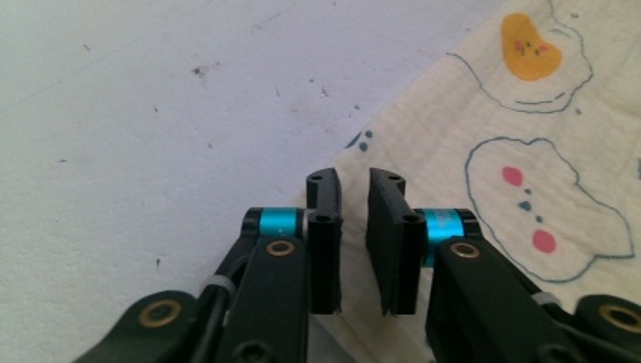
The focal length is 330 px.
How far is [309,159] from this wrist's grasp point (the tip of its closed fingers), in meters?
0.026

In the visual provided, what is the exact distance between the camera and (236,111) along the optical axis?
0.459 feet

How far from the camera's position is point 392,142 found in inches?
4.93

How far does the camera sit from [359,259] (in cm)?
9.7

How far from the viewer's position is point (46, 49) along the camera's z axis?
155 millimetres

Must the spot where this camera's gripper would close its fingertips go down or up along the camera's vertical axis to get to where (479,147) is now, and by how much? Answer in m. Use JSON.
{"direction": "up", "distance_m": 0.021}

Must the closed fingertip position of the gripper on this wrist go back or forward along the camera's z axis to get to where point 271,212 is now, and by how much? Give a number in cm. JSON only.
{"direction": "back", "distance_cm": 2.8}

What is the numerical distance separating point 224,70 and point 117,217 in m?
0.079

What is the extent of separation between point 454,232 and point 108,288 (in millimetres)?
103

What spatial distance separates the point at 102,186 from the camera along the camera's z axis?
11.9 cm

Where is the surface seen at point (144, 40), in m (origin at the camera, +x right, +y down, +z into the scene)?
(-0.087, -0.070, 0.161)

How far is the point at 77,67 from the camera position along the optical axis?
149 mm

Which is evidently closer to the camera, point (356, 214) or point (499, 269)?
point (499, 269)

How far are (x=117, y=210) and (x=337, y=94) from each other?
9.9cm

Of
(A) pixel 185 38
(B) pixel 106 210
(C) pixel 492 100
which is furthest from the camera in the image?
(A) pixel 185 38

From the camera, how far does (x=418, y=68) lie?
15.8 centimetres

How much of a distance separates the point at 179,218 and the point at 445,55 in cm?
14.1

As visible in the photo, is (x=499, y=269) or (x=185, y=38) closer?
(x=499, y=269)

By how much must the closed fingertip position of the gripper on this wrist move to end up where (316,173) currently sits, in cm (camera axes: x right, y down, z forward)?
(-1.1, -1.0, -1.4)

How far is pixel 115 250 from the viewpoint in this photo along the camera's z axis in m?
0.107

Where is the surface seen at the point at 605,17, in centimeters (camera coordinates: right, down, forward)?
(15.9, -9.2, 18.2)

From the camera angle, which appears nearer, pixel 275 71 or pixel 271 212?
pixel 271 212

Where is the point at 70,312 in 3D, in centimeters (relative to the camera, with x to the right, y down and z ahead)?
(-7.5, 3.9, 9.7)

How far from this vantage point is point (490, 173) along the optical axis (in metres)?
0.119

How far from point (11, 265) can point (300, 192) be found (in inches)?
3.73

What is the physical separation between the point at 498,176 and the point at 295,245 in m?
0.084

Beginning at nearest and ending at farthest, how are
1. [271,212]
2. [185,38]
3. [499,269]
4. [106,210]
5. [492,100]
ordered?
1. [499,269]
2. [271,212]
3. [106,210]
4. [492,100]
5. [185,38]
